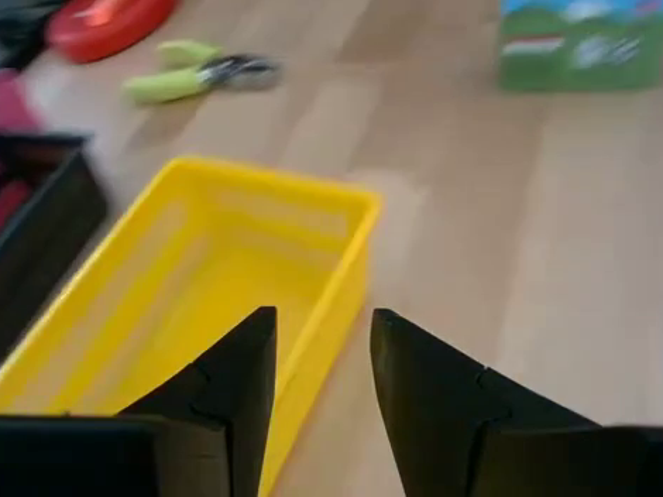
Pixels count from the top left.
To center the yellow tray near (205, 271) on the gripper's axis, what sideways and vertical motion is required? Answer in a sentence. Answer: In the tool frame, pointing the fingers straight at the yellow tray near (205, 271) calls for a shift of 5.1 cm left and 4.3 cm down.
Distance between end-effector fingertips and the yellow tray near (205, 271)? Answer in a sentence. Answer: From the fingertips, the distance to the yellow tray near (205, 271) comes to 15.1 cm.
